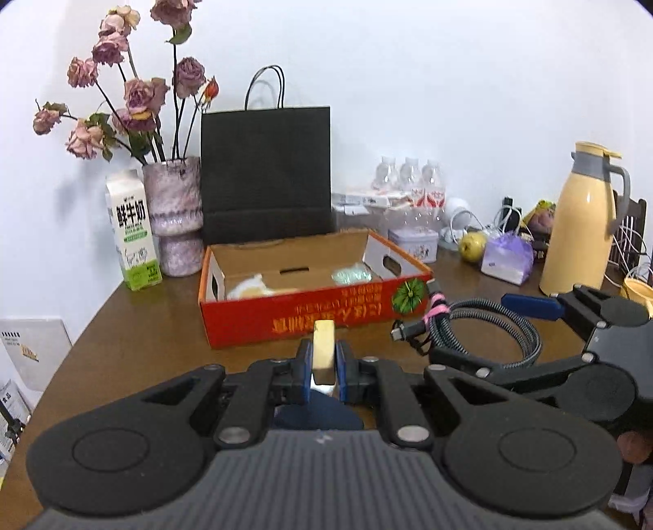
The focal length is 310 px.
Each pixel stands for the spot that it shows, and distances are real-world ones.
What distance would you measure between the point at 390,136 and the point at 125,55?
2.228ft

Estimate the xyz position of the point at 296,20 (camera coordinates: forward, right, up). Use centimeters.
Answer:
(51.2, -6.5, 57.0)

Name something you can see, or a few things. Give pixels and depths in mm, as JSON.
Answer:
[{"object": "apple", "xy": [473, 246], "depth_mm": 614}, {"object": "tin", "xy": [412, 242], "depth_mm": 626}, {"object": "small cream-yellow block", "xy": [324, 344], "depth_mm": 129}, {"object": "red cardboard box", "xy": [285, 318], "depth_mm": 380}, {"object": "black paper bag", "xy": [265, 171], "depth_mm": 544}, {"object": "yellow jug", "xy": [579, 220], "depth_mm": 391}]

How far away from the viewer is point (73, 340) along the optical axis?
0.692m

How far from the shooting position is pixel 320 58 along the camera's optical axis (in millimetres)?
562

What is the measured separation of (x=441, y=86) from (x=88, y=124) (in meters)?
0.777

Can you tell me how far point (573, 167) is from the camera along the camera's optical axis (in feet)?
1.331

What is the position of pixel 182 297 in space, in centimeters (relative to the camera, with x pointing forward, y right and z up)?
(50.1, -25.4, -4.6)

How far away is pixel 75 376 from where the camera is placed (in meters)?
0.288

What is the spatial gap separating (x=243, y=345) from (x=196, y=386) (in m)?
0.316

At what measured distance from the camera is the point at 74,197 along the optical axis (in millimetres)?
557

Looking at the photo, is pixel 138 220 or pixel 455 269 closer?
pixel 138 220

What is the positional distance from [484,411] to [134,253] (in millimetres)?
599

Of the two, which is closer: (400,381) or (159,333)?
(400,381)

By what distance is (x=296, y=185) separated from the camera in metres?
0.562

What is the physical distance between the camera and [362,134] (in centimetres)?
65.1

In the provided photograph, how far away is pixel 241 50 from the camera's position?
0.523 m

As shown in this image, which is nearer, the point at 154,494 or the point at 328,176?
the point at 154,494
